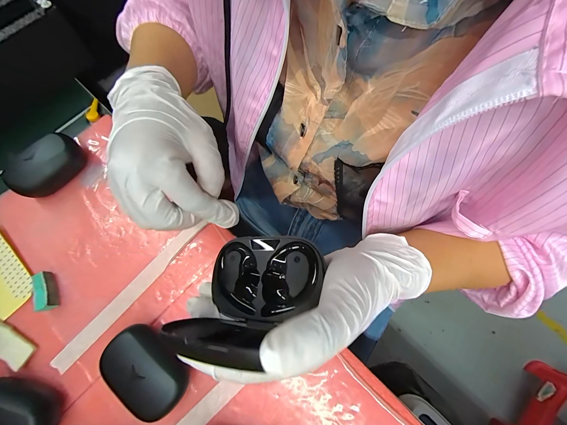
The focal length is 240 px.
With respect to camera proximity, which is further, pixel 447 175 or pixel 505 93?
pixel 447 175

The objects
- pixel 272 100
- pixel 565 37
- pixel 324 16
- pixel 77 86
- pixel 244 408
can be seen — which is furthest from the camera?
pixel 77 86

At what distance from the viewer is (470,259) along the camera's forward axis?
7.96 inches

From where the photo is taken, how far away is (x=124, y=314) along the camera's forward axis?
267mm

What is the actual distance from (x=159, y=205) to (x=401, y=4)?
0.181 metres

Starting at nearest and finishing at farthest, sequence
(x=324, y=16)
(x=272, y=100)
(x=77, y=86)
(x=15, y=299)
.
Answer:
(x=324, y=16), (x=272, y=100), (x=15, y=299), (x=77, y=86)

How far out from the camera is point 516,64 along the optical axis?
0.295 feet

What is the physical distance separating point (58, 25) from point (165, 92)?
12.21 inches

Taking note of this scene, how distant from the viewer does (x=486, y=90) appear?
9.7 cm

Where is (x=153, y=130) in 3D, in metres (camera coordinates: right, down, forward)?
(-0.087, -0.055, 0.163)

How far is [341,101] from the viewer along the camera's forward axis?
0.182 m

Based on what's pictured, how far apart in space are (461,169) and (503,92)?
85mm

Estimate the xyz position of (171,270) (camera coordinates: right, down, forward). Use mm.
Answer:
(-129, 67, 280)

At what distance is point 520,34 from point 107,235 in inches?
14.68

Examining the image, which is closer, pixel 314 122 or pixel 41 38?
pixel 314 122

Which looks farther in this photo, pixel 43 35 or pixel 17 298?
pixel 43 35

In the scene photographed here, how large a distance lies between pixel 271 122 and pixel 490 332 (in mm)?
1259

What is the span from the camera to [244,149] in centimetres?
28.4

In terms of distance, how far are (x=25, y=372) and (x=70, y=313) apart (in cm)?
6.4

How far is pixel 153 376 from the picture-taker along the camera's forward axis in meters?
0.220

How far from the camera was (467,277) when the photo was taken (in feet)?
0.661

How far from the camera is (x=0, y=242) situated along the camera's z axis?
284mm

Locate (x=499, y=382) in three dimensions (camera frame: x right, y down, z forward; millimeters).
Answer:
(812, 639, 911)
